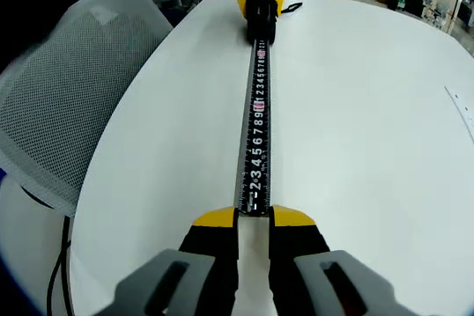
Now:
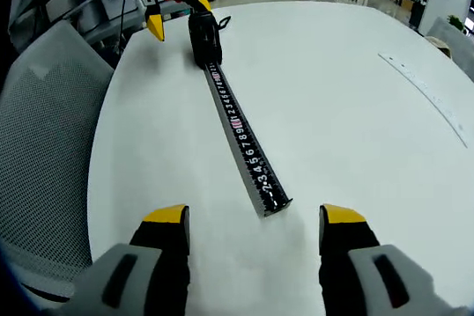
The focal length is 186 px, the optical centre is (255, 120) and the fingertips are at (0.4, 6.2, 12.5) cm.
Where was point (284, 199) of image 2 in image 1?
[265, 207]
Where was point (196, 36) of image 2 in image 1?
[250, 9]
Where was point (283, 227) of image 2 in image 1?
[253, 233]
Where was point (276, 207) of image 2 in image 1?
[252, 211]
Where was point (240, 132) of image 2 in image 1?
[258, 116]
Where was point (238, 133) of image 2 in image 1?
[255, 117]
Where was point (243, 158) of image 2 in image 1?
[247, 145]
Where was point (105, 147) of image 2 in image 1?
[134, 99]
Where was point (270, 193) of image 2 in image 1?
[255, 193]
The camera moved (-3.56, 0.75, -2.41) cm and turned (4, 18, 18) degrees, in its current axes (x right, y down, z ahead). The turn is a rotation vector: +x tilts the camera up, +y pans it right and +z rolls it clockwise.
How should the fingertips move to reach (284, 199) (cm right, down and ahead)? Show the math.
Match in image 1: (265, 207)
Lens distortion: small
Without the rotation = (265, 207) rotated by (-4, -18, -18) degrees = (236, 226)
Shift in x = 236 - 284 = -48 px
Pixels from centre = 236 - 255 = -19 px
Depth = (focal length * move right - pixels from centre * move ahead) / shift = (186 * (-3.56) - (-19) * (-2.41)) / (-48) = (-662.16 - 45.79) / (-48) = -707.95 / (-48) = 14.7 cm
Right of the camera ≈ 2.5 cm
Down from the camera ≈ 6.8 cm
Offset = (right, down, depth) - fingertips = (2.5, 6.8, 14.7) - (0.4, 6.2, 12.5) = (2.1, 0.6, 2.2) cm
Between the fingers? no
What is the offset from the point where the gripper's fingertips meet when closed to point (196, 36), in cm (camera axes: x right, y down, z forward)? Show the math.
Match in image 1: (250, 9)
Lens distortion: too large to triangulate
Estimated depth ≈ 26.0 cm
Right of the camera ≈ -9.4 cm
Down from the camera ≈ -13.1 cm
Offset = (right, down, depth) - fingertips = (-9.4, -13.1, 26.0) - (0.4, 6.2, 12.5) = (-9.8, -19.3, 13.5) cm
Between the fingers? no
